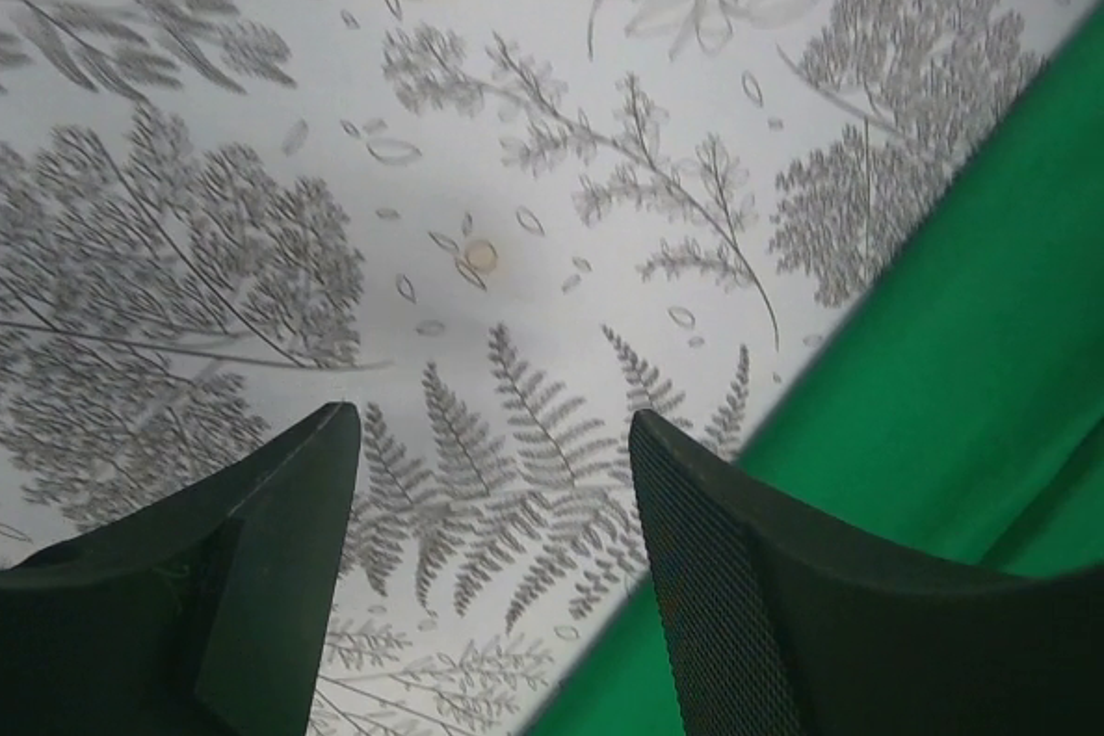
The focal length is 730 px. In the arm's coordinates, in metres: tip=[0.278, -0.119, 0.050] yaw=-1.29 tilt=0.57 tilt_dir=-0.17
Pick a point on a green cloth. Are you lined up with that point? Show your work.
Green cloth: at (945, 430)
Where the gripper would land: (451, 354)
Gap right in the image ≈ 0.155 m
Gap up in the image ≈ -0.039 m
Image right, in the arm's axes = (cos(yaw), sin(yaw)) = (cos(-1.29), sin(-1.29)) = (0.277, -0.961)
Image up, in the arm's axes = (-sin(yaw), cos(yaw)) = (0.961, 0.277)
Move = gap right × image right + gap up × image up = 0.155 × (0.277, -0.961) + (-0.039) × (0.961, 0.277) = (0.005, -0.160) m
Goal = tip + move = (0.278, -0.119) + (0.005, -0.160) = (0.283, -0.279) m
Length of the move = √(0.005² + (-0.160)²) = 0.160 m
Lined up (within 0.02 m)? 0.160 ≥ 0.02, so no
